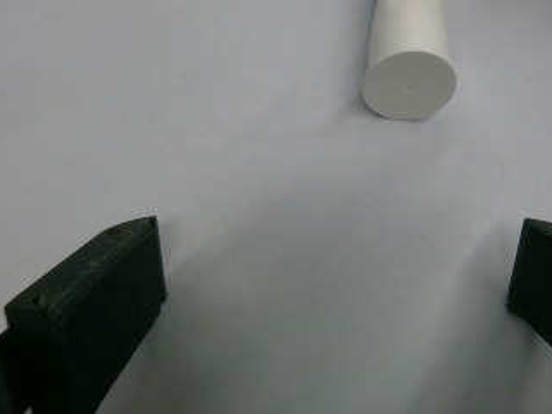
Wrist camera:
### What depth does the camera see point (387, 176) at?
114 mm

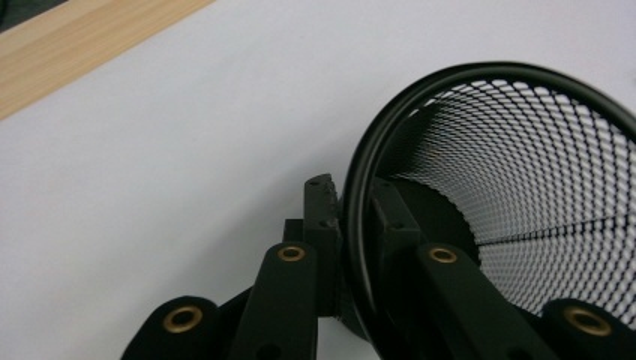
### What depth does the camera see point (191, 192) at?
185 mm

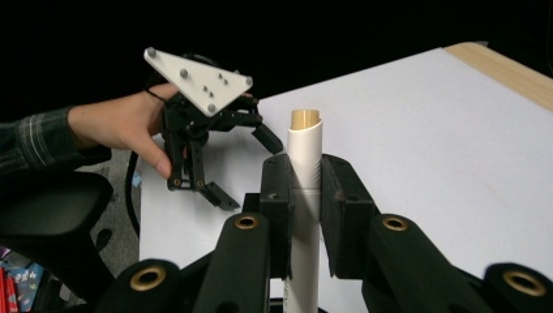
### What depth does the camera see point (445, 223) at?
267 mm

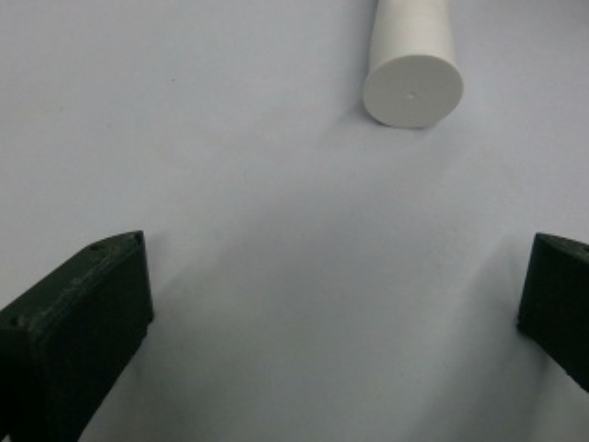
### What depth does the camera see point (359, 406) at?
91 mm

